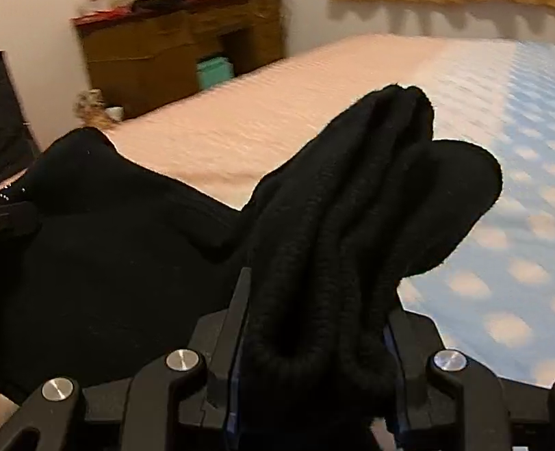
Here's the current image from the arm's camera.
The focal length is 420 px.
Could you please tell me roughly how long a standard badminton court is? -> A standard badminton court is about 13.4 metres (44 feet) long.
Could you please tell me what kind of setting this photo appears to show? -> A bedroom, over a bed.
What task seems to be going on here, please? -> The gripper seems to be holding and lifting a piece of black fabric, perhaps to fold or move it.
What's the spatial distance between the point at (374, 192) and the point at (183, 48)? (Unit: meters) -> 2.0 meters
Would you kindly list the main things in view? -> Black fabric, gripper jaws, patterned bedding, wooden furniture.
